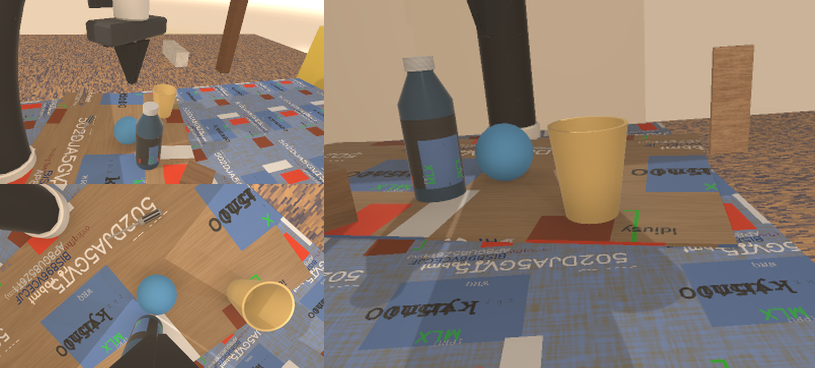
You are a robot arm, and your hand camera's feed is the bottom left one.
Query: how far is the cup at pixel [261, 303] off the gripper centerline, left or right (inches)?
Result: 7in right
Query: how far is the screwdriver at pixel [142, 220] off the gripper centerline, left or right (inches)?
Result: 1in left
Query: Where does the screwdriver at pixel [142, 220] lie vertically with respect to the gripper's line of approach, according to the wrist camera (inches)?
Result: 5in up
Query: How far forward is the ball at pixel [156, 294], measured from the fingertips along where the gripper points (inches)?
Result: 4in
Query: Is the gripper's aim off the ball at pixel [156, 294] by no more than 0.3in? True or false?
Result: false
